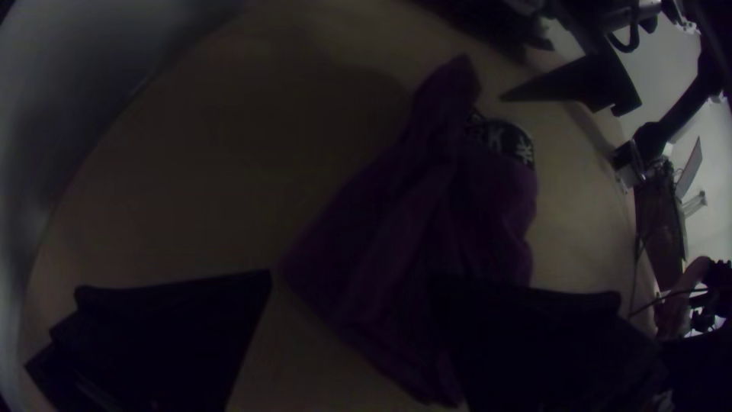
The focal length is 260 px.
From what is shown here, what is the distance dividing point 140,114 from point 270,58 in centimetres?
15.7

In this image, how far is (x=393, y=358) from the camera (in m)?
0.164

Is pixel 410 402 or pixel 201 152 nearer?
pixel 410 402

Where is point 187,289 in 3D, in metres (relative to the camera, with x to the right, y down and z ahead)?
(-0.044, 0.022, 0.061)

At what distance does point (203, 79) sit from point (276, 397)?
303 mm

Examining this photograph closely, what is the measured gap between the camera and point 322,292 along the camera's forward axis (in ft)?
0.576

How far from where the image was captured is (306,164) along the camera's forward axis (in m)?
0.210

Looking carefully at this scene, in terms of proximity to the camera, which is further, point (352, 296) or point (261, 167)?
point (261, 167)

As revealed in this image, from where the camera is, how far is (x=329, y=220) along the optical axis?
0.631 ft

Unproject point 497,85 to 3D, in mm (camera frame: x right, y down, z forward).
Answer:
(205, -173, 288)

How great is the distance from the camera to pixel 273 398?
15.1 cm

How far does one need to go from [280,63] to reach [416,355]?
0.298 metres

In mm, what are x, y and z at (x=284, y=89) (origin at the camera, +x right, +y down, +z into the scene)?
(-61, -118, 232)

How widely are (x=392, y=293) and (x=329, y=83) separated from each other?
0.202 m

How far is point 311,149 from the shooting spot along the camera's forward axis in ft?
0.706

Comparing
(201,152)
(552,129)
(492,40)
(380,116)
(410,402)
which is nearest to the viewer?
(410,402)

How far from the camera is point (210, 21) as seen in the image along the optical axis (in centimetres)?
27.4

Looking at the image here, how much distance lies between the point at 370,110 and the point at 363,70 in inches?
2.28

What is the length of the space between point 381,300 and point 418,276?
32mm

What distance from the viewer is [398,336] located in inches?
6.55

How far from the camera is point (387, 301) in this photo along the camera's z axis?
17.0 centimetres

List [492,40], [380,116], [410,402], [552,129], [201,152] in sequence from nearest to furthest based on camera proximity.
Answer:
1. [410,402]
2. [201,152]
3. [380,116]
4. [552,129]
5. [492,40]

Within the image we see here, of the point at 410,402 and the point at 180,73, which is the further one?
the point at 180,73
